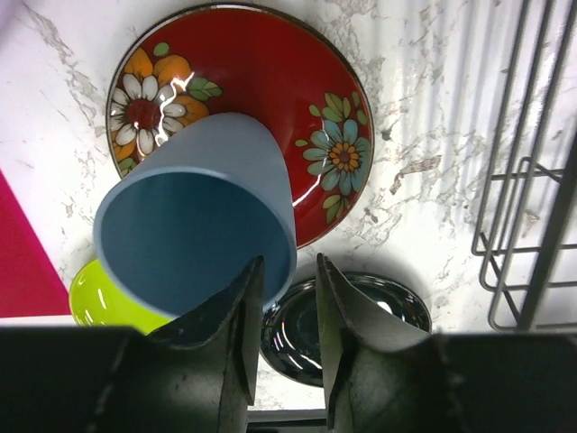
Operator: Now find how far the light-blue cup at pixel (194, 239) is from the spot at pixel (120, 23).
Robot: 126 millimeters
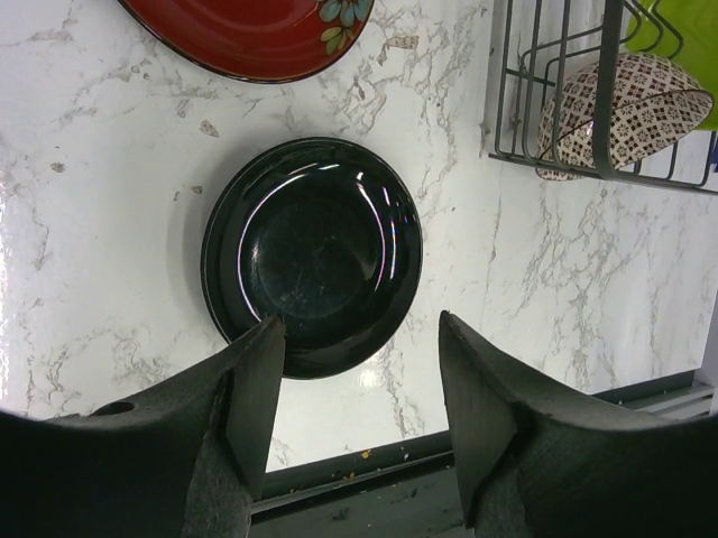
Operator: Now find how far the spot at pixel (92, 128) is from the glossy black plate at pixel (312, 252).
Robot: 134 millimeters
